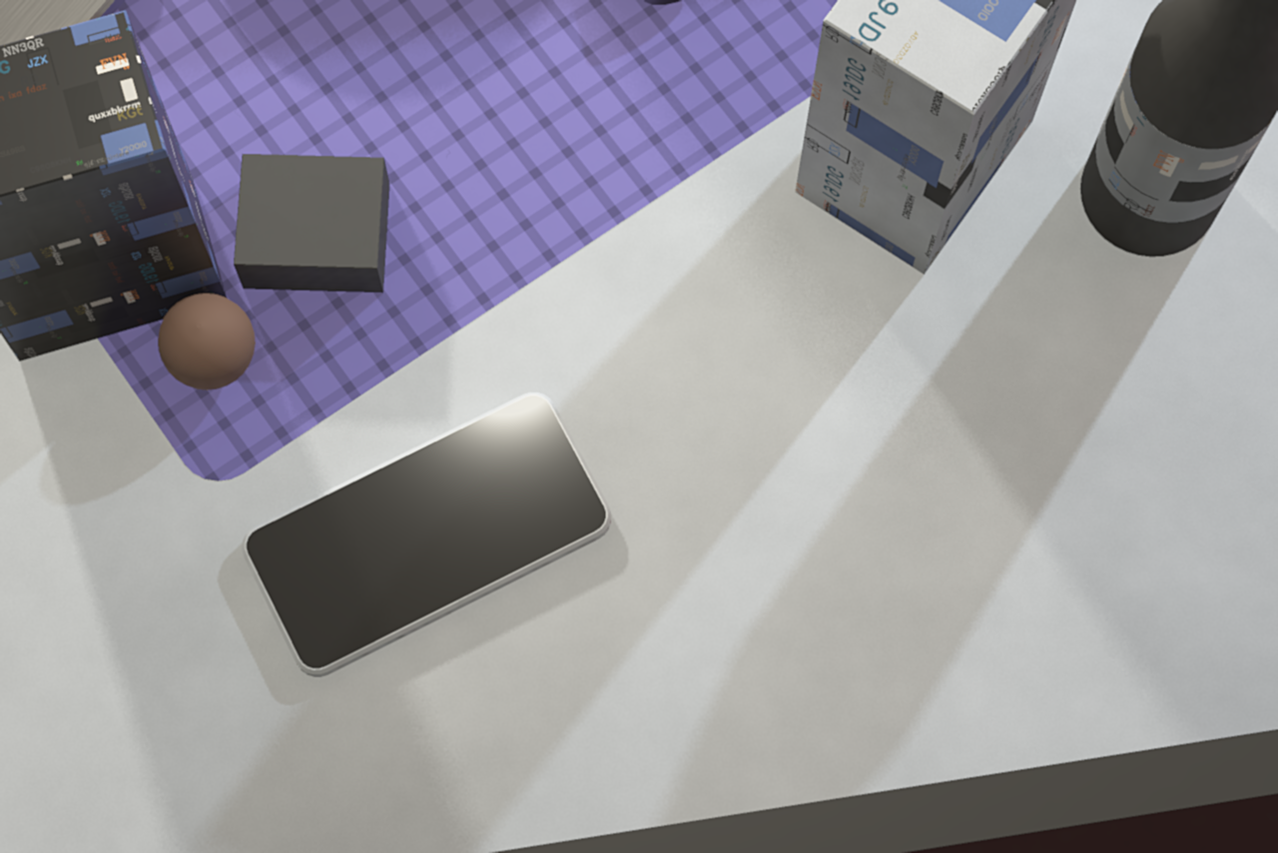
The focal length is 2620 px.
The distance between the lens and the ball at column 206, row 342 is 1064mm.
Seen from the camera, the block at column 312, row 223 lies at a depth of 1090mm.
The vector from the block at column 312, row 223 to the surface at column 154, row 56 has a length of 121mm.
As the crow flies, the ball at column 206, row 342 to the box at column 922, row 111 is 305mm.
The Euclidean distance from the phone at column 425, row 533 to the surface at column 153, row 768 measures 144mm.
